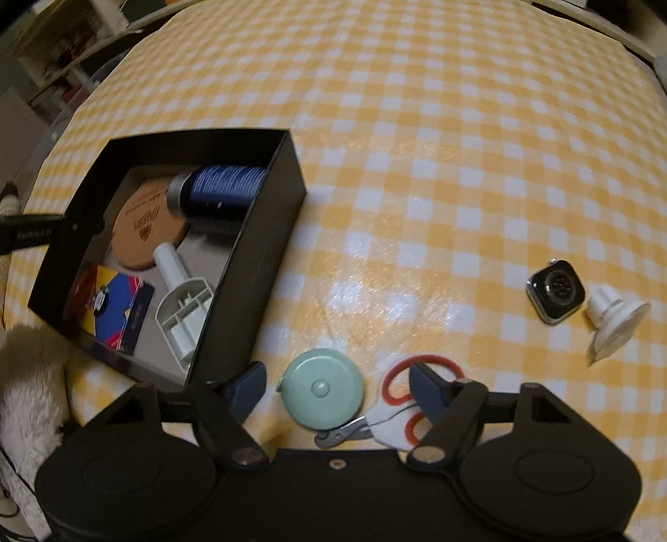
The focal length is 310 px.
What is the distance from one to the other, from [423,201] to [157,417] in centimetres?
22.0

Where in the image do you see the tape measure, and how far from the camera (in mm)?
[321,394], 175 mm

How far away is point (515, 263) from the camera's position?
0.200 m

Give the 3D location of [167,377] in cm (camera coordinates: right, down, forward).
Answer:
(-12.8, 6.5, 19.9)

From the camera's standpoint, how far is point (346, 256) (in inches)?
8.67

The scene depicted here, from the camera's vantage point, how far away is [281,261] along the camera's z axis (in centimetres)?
22.4

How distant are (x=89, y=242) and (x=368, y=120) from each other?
0.291 metres

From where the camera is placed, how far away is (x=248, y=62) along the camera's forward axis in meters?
0.306

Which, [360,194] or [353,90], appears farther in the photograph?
[353,90]

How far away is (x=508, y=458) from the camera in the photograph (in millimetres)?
50

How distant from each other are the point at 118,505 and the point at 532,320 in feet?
0.752

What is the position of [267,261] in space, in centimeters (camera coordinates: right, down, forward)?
(-4.7, -1.8, 19.9)

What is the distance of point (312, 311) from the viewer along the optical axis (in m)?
0.210

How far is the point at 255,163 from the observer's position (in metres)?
0.215

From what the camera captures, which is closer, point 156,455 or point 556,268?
point 156,455

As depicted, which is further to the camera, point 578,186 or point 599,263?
point 578,186

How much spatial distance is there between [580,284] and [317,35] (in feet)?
1.337

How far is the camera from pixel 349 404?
0.173 m
